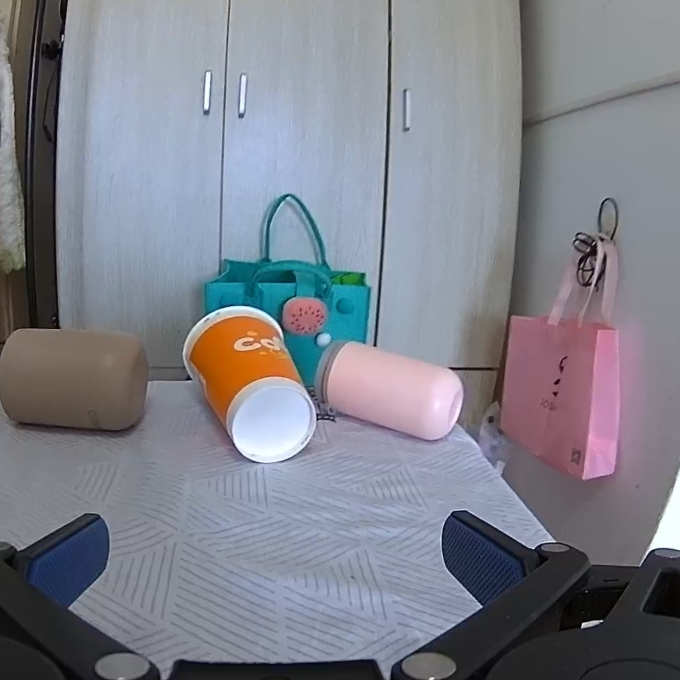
Turn this picture upside down. Is the pink cup at [390, 389] then on the left or right of the brown cup at [73, 380]?
left
Viewed in portrait after a clockwise quarter-turn, does the grey patterned cloth at [198, 513] lie toward the bottom or top?
top
If the two objects switched spots, which would shift right in the camera's view, the brown cup at [73, 380] or the orange paper cup at [249, 381]?
the brown cup
Measured horizontally, which side edge of the photo is a longer distance from the grey patterned cloth at [198, 513]: right or left?
right
